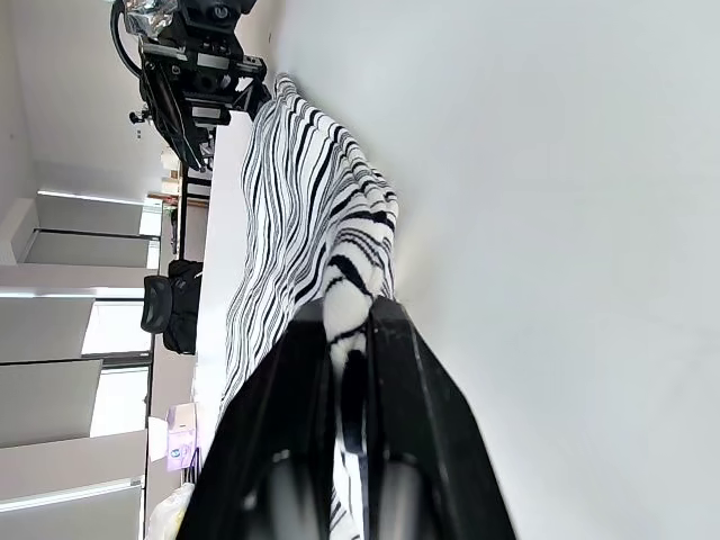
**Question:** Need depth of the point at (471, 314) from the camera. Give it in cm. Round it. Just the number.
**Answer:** 10

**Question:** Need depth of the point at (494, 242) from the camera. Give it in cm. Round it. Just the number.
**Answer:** 10

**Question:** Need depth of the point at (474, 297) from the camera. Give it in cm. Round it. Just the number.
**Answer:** 10

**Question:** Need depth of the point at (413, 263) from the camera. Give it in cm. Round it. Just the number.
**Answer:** 12

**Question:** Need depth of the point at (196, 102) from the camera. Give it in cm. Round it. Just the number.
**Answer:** 27

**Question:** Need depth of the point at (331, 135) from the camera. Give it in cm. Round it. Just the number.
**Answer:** 17

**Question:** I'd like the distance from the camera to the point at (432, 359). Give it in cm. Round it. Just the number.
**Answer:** 7

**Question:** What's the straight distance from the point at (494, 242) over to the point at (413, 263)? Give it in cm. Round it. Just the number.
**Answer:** 3

